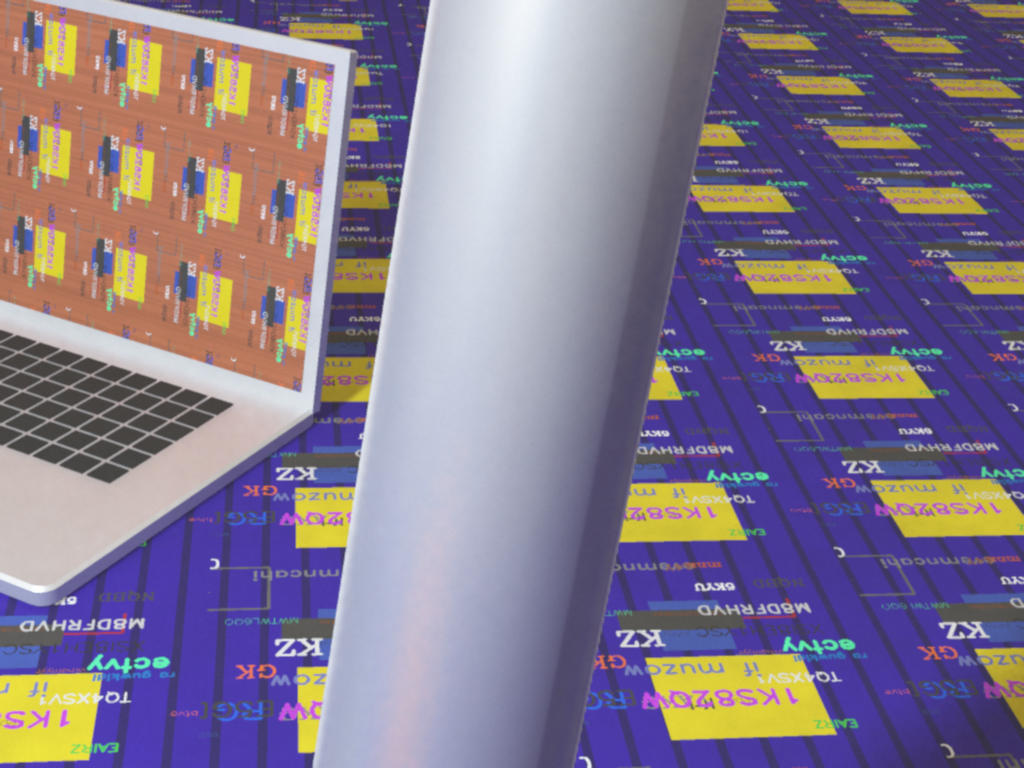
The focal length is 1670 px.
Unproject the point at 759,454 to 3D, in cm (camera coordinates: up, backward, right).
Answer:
(-4.2, -99.7, 14.8)

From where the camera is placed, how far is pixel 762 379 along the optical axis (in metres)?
1.089

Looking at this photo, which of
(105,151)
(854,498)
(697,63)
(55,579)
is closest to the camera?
(697,63)

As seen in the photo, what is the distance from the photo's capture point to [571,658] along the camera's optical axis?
409 millimetres

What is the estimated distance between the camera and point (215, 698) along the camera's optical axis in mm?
760

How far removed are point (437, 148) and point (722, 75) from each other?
1.393 metres

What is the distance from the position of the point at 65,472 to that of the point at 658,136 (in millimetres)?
615

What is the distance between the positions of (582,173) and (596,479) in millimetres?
74

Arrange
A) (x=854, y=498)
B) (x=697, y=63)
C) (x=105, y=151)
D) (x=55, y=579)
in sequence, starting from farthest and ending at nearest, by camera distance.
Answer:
(x=105, y=151), (x=854, y=498), (x=55, y=579), (x=697, y=63)

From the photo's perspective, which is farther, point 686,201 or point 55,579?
point 55,579

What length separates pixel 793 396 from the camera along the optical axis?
3.507 feet

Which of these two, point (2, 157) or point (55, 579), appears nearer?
point (55, 579)

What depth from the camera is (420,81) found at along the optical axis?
1.277ft

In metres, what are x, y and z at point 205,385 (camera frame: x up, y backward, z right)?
(-0.001, -1.011, -0.185)

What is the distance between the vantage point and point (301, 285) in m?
0.974

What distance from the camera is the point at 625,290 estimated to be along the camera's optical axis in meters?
0.379

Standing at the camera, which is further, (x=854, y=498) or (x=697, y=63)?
(x=854, y=498)

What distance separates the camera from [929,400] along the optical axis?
42.32 inches

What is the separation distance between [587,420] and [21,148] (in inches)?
29.71

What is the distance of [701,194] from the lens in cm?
139.9

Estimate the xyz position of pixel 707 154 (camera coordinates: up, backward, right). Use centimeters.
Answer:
(20.5, -149.3, 17.5)

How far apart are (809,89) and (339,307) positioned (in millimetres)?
730

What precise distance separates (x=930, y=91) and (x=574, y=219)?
143.4 centimetres
